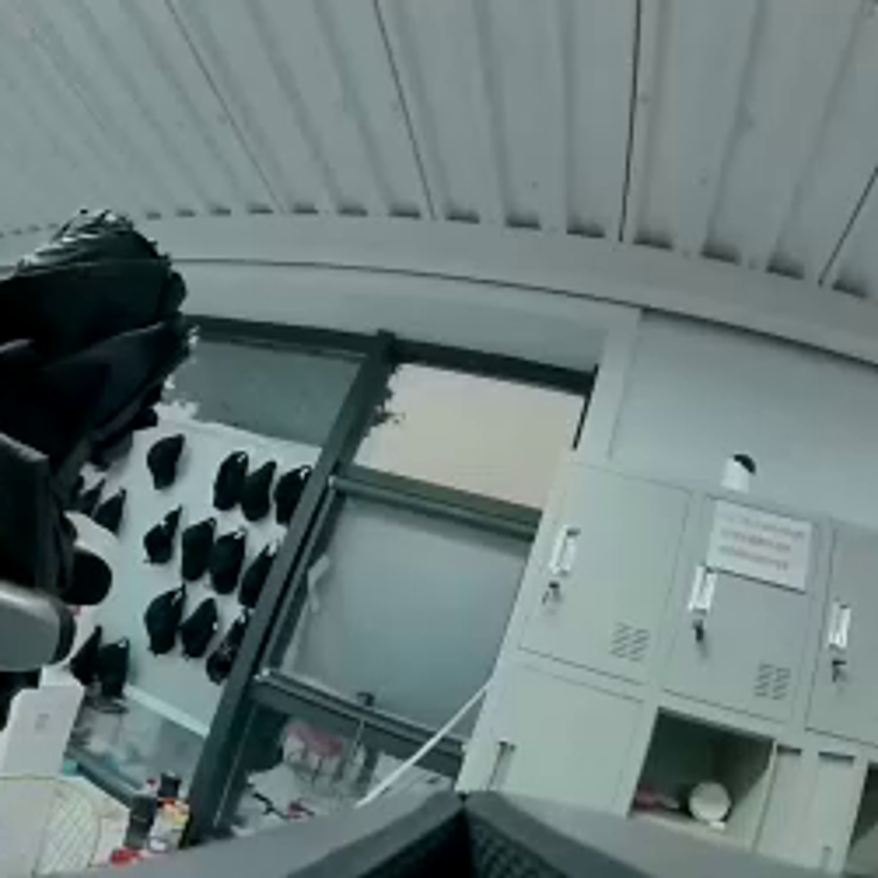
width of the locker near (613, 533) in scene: 10.3 inches
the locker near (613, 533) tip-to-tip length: 15.5 inches
